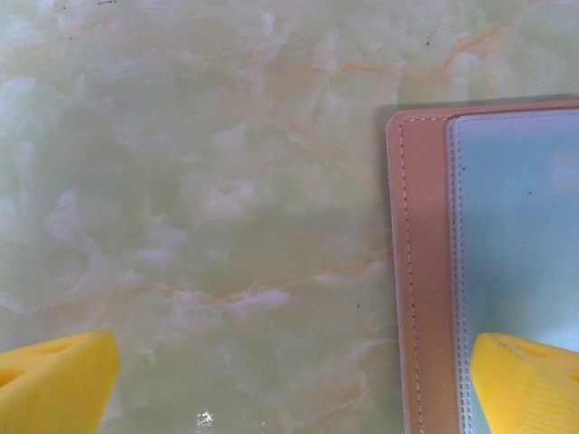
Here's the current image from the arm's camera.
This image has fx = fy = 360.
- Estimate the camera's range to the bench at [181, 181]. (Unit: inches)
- 4.2in, roughly.
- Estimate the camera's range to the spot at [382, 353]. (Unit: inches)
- 4.1in, roughly.
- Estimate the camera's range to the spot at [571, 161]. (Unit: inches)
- 3.8in, roughly.
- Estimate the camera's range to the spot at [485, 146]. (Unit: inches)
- 3.8in, roughly.
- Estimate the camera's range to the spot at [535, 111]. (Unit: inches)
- 3.9in, roughly.
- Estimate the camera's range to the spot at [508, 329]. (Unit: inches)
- 3.8in, roughly.
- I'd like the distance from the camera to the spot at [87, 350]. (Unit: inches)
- 3.2in, roughly.
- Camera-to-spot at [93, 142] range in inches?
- About 4.2in from the camera.
